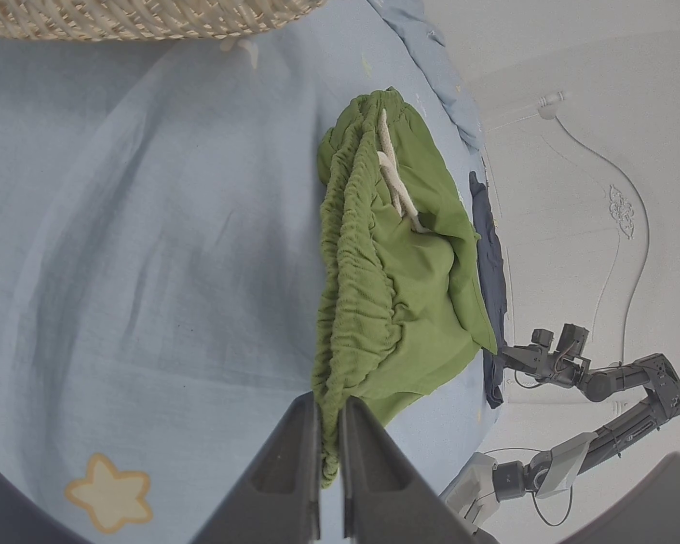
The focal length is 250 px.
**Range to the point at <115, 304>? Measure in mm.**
71 mm.

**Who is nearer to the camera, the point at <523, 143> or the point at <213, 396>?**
The point at <213, 396>.

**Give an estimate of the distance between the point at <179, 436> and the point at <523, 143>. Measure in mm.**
1472 mm.

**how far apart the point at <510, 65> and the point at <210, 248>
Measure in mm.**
2081 mm.

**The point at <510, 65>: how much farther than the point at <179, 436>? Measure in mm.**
1071 mm.

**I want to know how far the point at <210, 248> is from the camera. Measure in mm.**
104 mm.

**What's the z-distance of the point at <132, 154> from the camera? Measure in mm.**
78 mm.

